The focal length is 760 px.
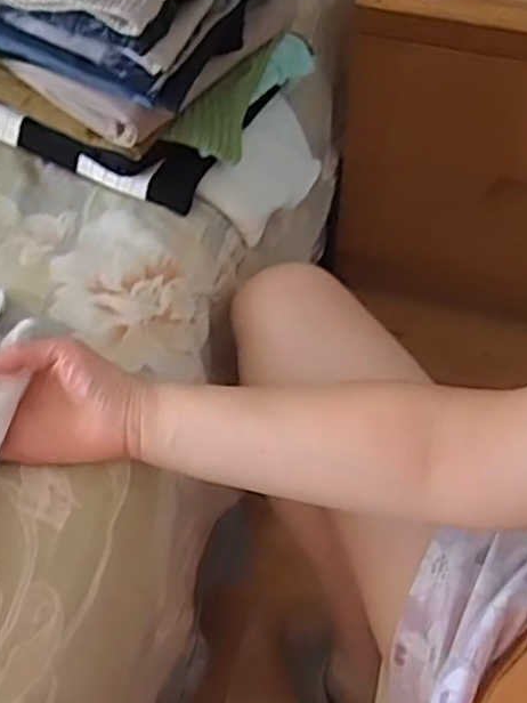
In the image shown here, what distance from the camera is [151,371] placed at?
23.65 inches

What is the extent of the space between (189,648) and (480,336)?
659 mm

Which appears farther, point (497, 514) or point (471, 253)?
point (471, 253)

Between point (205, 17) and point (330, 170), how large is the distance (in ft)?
1.32

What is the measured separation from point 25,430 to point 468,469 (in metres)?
0.32

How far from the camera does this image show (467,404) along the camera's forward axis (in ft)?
1.39

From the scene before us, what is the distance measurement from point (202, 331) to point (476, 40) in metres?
0.42

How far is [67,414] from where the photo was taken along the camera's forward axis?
558 mm

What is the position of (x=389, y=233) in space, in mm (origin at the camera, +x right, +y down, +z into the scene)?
(171, -158, 1032)

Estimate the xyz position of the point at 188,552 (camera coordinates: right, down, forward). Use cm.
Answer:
(-6.7, 18.2, 67.3)

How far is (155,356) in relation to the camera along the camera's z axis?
60.9cm

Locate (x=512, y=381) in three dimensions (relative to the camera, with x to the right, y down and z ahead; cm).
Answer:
(38.3, 4.8, 115.8)

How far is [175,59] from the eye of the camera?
0.59m

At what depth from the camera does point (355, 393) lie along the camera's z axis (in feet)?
1.55

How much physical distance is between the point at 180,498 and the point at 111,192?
28.0cm

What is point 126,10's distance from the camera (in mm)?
522

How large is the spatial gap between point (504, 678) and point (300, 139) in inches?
21.72

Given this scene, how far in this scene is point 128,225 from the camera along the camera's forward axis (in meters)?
0.67

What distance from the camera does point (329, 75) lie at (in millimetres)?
860
